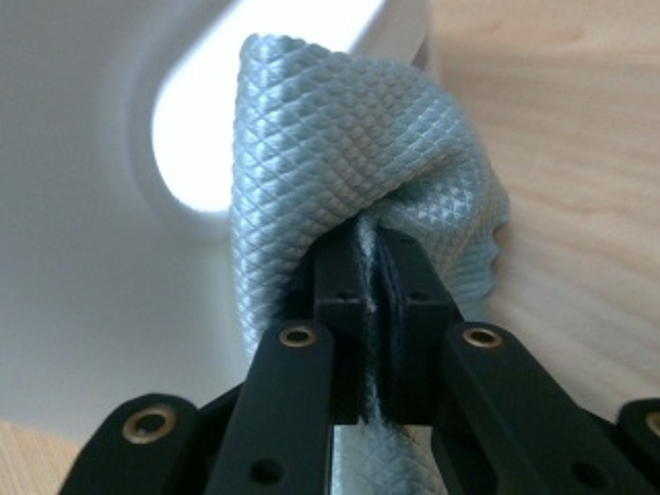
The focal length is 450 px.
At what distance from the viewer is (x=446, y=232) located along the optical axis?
0.380 feet

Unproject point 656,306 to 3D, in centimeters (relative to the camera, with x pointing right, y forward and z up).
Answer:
(9.4, 13.1, -1.7)

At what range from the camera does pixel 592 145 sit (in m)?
0.172

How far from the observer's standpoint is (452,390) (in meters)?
0.069

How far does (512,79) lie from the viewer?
0.209 metres

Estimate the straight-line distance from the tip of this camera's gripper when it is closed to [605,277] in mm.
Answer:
85

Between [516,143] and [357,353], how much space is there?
0.468 feet

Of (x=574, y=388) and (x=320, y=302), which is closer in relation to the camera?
(x=320, y=302)

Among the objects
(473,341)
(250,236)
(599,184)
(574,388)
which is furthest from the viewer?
(599,184)

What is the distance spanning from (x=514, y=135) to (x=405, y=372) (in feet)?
0.476

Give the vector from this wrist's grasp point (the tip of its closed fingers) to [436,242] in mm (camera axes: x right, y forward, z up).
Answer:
(21, 4, 10)

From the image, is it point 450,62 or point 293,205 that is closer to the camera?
point 293,205

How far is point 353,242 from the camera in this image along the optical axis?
0.100m

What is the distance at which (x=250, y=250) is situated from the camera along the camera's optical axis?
9.2cm

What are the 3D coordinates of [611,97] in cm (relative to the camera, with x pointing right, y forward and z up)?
(11.3, 18.2, 6.0)

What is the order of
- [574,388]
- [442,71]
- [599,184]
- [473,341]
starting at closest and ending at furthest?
[473,341], [574,388], [599,184], [442,71]

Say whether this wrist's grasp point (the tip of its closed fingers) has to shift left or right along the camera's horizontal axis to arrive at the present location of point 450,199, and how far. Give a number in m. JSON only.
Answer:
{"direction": "right", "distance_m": 0.025}

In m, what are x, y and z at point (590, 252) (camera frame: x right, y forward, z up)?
(0.085, 0.147, -0.002)

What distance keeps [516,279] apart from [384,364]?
0.084 meters

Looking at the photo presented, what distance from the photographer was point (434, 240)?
0.115 meters

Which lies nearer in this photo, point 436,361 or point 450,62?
point 436,361

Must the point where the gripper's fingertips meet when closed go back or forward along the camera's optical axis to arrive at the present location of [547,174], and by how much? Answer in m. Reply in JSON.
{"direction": "forward", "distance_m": 0.059}

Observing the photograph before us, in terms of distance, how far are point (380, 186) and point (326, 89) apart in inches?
0.97

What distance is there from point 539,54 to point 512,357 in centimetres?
19.5

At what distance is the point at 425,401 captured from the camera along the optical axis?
0.261 ft

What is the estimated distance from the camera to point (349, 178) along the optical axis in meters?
0.094

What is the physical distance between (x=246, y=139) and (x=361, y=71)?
27mm
